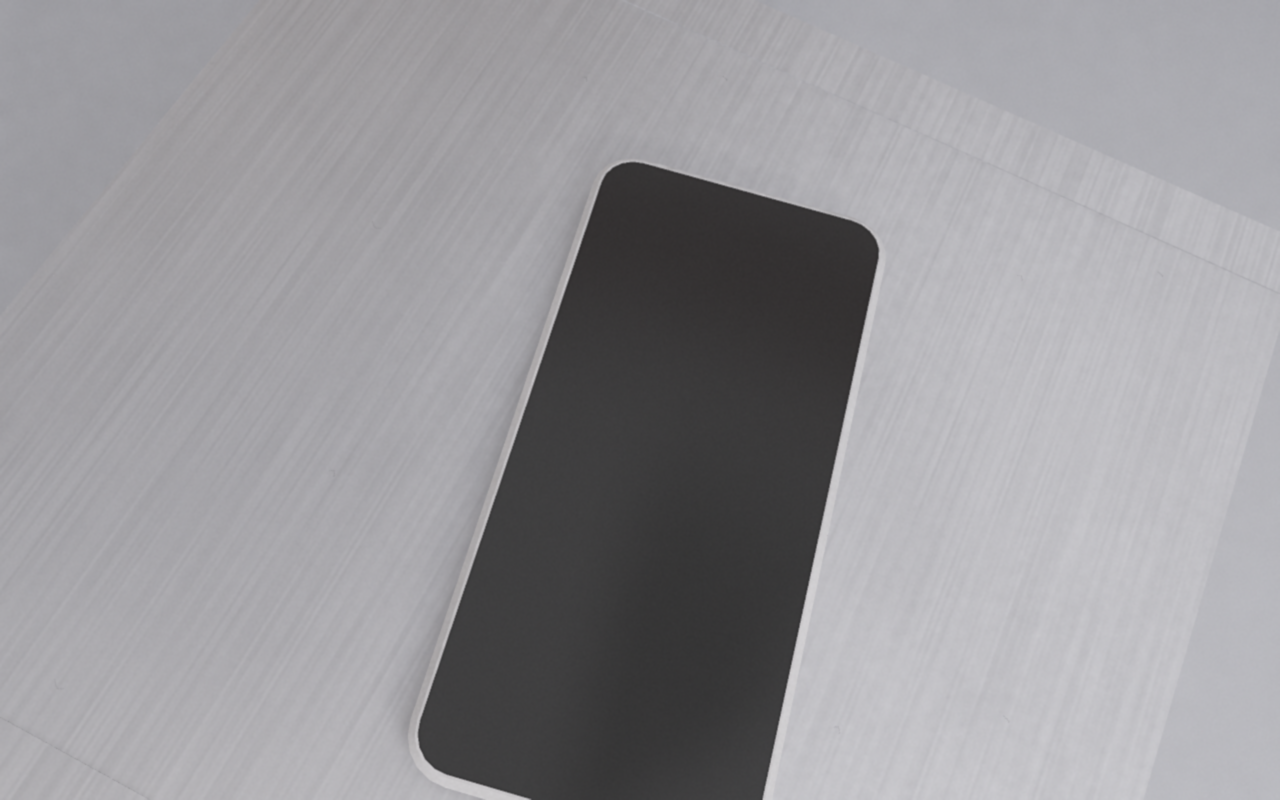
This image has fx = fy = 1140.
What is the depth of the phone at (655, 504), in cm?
24.4
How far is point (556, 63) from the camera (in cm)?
29.7
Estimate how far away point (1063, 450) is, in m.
0.267
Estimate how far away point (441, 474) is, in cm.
25.2
